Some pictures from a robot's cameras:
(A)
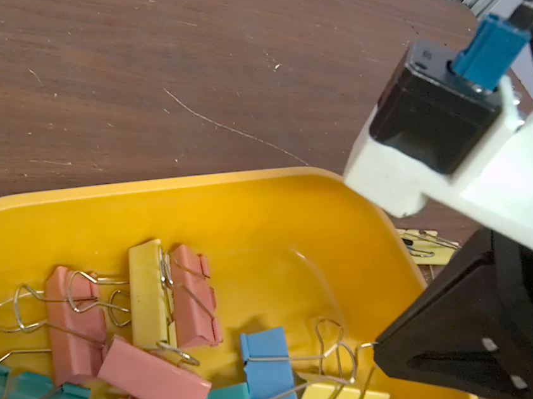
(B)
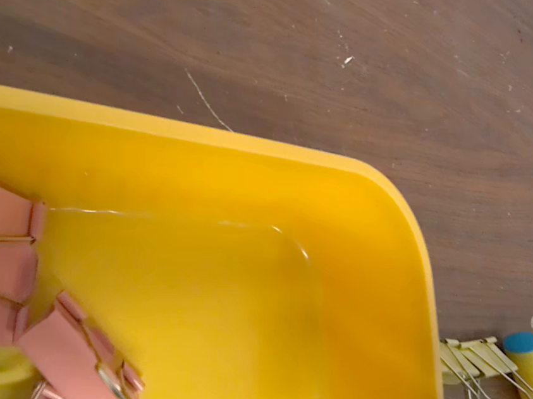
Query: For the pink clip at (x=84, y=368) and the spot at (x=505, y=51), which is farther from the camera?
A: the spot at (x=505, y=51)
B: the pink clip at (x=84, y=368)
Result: A
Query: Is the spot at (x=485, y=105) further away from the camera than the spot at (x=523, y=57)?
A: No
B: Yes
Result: A
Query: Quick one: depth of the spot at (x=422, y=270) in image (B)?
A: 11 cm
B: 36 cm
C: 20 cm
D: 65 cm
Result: C
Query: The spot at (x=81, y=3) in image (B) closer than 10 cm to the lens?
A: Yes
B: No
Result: B
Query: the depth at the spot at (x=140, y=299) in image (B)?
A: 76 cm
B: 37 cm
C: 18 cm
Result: C
